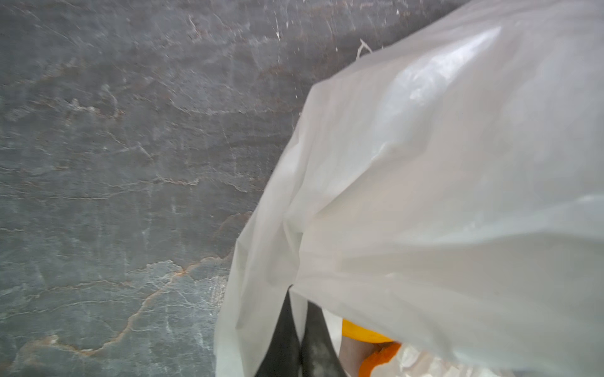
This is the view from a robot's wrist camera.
distance from camera to the surface at [200, 134]? In cm, please. Roughly is fine. Number only.
18

Estimate the real-world distance between the surface at [318, 321] and the surface at [173, 226]. In cm, please. Roughly is fine. Number only.
15

Estimate the camera's range to the surface at [227, 251]. In cm, please. Roughly is fine. Number only.
17

Hey, which is nearer the camera, the surface at [145, 163] or the surface at [318, 321]?
surface at [318, 321]

At what distance from the camera does the surface at [224, 187] appear? In cm, please. Roughly is fine. Number only.
17

